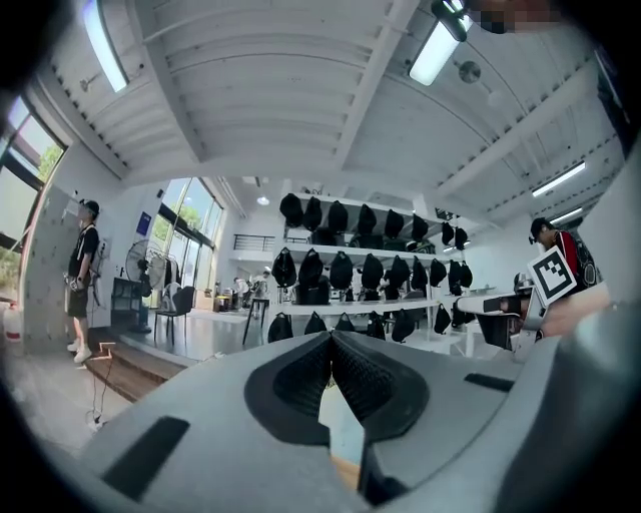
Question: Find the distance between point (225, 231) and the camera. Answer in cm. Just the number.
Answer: 548.6

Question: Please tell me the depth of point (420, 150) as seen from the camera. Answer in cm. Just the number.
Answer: 160.0

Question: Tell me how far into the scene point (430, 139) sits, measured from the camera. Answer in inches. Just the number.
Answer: 55.2

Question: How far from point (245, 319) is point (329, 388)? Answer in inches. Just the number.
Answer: 165.5

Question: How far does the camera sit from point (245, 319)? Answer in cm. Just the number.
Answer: 368.8

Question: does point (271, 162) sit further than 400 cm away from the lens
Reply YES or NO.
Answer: NO

